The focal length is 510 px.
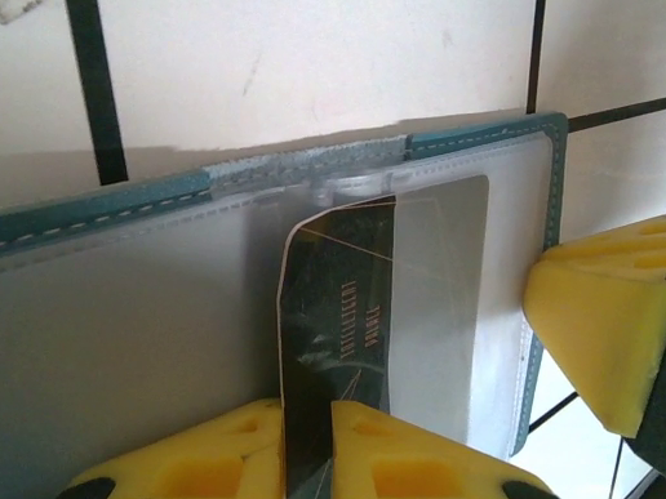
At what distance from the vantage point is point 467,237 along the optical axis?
11.4 cm

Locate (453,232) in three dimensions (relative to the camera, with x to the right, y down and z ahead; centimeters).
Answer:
(2.5, -0.4, 11.0)

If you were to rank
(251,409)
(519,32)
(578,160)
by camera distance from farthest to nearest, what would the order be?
(578,160), (519,32), (251,409)

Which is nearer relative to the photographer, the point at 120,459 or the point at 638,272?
the point at 120,459

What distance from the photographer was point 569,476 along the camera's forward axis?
21.2cm

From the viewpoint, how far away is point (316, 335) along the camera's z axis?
0.086 meters

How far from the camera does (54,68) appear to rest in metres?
0.060

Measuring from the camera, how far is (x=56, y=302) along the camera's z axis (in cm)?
6.5

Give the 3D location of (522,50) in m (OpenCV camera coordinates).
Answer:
(0.043, -0.045, 0.117)

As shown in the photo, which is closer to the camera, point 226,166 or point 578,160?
point 226,166

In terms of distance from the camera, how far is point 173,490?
69 millimetres

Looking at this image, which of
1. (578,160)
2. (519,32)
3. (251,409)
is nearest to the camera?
(251,409)

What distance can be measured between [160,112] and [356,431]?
0.183ft

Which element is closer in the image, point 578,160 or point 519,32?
point 519,32

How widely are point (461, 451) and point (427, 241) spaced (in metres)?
0.043

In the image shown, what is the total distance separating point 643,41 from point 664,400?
108 millimetres

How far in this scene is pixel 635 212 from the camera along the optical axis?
181mm

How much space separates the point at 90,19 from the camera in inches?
2.41

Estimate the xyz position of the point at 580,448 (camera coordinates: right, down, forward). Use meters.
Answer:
(0.098, 0.079, 0.210)

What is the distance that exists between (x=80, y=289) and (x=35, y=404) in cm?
1.7

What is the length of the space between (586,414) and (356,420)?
6.24 inches

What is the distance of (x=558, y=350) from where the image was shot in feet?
0.395
